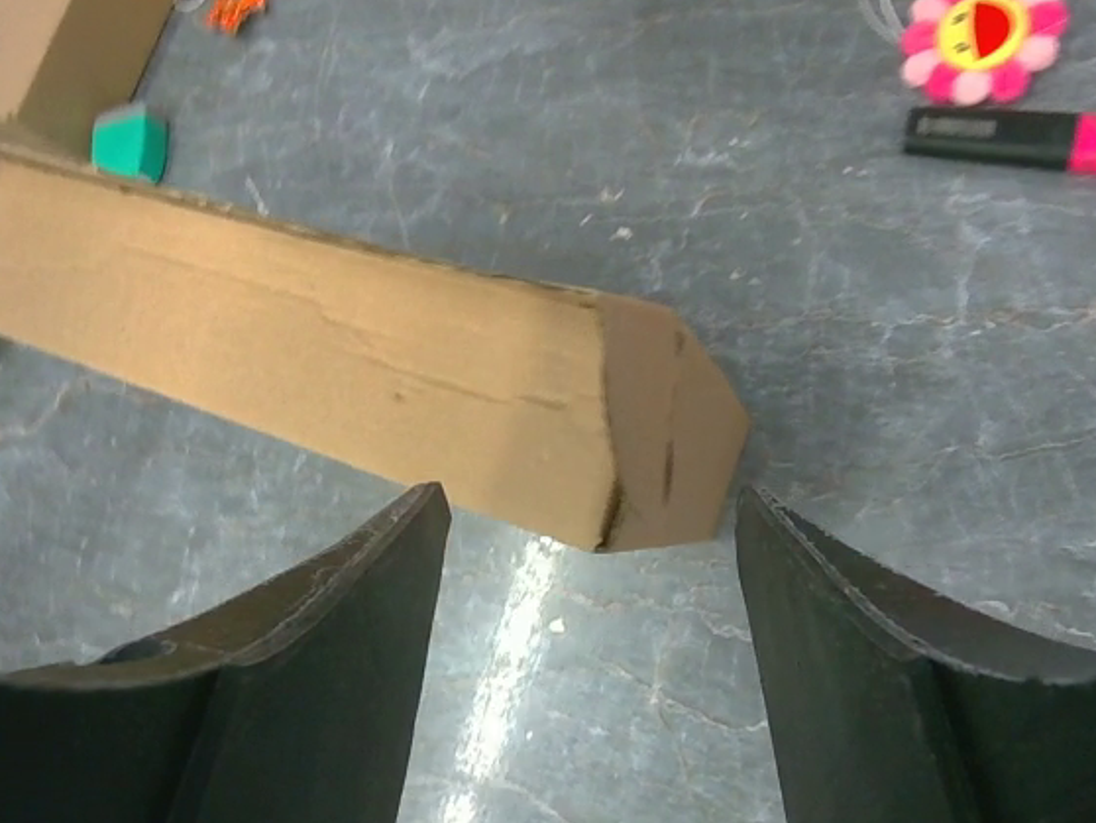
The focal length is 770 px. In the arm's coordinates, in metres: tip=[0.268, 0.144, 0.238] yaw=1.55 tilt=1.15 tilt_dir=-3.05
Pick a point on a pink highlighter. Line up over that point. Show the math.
Pink highlighter: at (1085, 144)
Spot straight below the gripper: (720, 564)
Gap right in the image ≈ 0.175 m
Gap up in the image ≈ 0.178 m
Image right, in the arm's axes = (cos(yaw), sin(yaw)) = (cos(1.55), sin(1.55)) = (0.021, 1.000)
Image up, in the arm's axes = (-sin(yaw), cos(yaw)) = (-1.000, 0.021)
Move = gap right · image right + gap up · image up = 0.175 · (0.021, 1.000) + 0.178 · (-1.000, 0.021) = (-0.174, 0.179) m
New position = tip + move = (0.268, 0.144) + (-0.174, 0.179) = (0.094, 0.323) m
Length of the move = √((-0.174)² + 0.179²) = 0.250 m
Lined up before the move (within 0.02 m)? 0.250 ≥ 0.02, so no
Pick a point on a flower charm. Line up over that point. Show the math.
Flower charm: at (977, 42)
Spot straight below the gripper: (720, 564)
Gap right in the image ≈ 0.138 m
Gap up in the image ≈ 0.238 m
Image right, in the arm's axes = (cos(yaw), sin(yaw)) = (cos(1.55), sin(1.55)) = (0.021, 1.000)
Image up, in the arm's axes = (-sin(yaw), cos(yaw)) = (-1.000, 0.021)
Move = gap right · image right + gap up · image up = 0.138 · (0.021, 1.000) + 0.238 · (-1.000, 0.021) = (-0.235, 0.143) m
New position = tip + move = (0.268, 0.144) + (-0.235, 0.143) = (0.033, 0.287) m
Length of the move = √((-0.235)² + 0.143²) = 0.275 m
Lined up before the move (within 0.02 m)? 0.275 ≥ 0.02, so no
